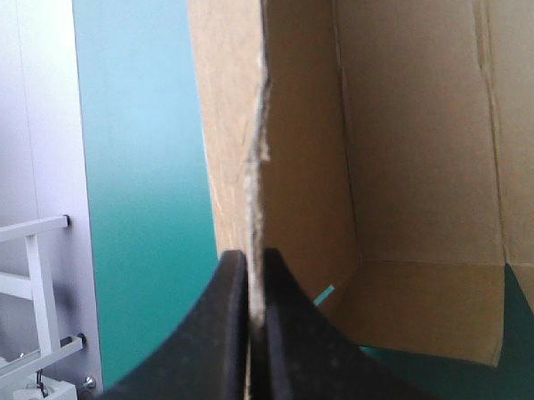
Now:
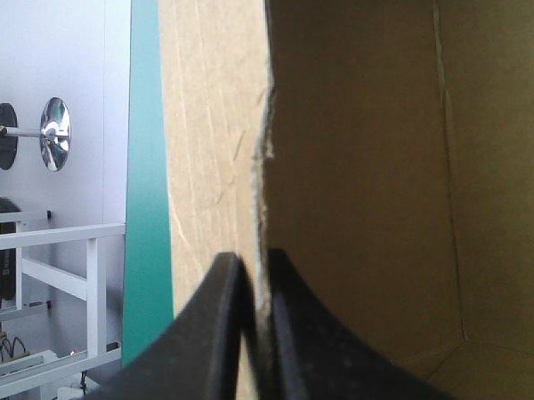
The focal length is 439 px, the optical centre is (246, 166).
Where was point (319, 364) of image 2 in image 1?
on the gripper
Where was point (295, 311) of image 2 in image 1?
on the gripper
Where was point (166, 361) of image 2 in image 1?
on the gripper
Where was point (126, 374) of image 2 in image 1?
on the gripper
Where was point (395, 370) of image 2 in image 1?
on the gripper
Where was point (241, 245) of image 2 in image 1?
moved
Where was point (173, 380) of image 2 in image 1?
on the gripper
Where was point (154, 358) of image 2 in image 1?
on the gripper
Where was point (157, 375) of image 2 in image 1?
on the gripper
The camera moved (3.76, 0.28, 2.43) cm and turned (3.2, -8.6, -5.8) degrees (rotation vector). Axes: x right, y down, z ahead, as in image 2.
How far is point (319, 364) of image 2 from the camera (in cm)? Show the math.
Same point in image 1: it moves with the camera, so can't triangulate
Estimated depth ≈ 6.7 cm
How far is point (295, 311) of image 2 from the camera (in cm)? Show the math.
Same point in image 1: it moves with the camera, so can't triangulate
Estimated depth ≈ 8.4 cm
